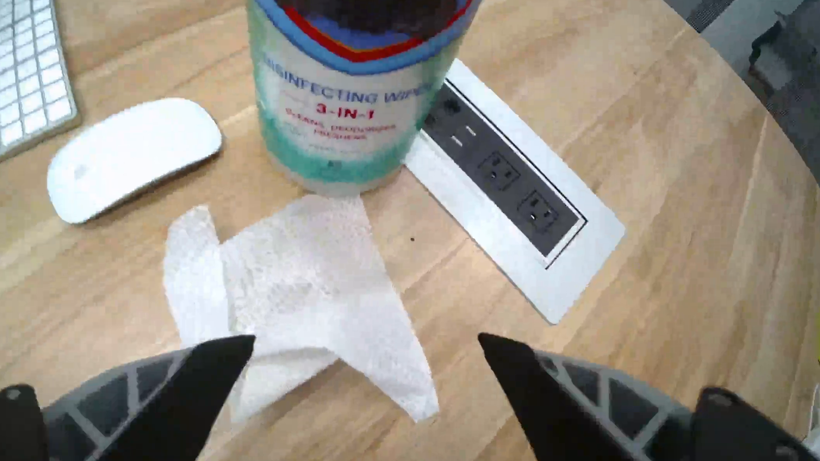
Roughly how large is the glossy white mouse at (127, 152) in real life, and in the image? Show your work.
True size ≈ 11.1 cm
Edge pixels: (49, 194), (206, 111)
Size in pixels = √((206 - 49)² + (194 - 111)²) = 178 px
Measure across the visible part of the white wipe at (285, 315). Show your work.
True size ≈ 12.8 cm
Edge pixels: (177, 326), (402, 304)
Size in pixels = √((402 - 177)² + (326 - 304)²) = 226 px
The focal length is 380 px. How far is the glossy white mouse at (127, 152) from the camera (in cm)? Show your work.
Depth = focal length × true size / size in pixels = 380 × 11.1 / 178 = 23.7 cm
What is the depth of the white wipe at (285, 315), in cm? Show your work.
Depth = focal length × true size / size in pixels = 380 × 12.8 / 226 = 21.5 cm
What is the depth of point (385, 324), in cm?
21.4
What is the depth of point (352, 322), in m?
0.200
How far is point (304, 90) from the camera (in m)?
0.164
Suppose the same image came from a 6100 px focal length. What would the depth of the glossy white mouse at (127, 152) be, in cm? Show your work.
Depth = focal length × true size / size in pixels = 6100 × 11.1 / 178 = 380.4 cm
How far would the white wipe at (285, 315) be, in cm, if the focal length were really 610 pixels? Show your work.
Depth = focal length × true size / size in pixels = 610 × 12.8 / 226 = 34.5 cm
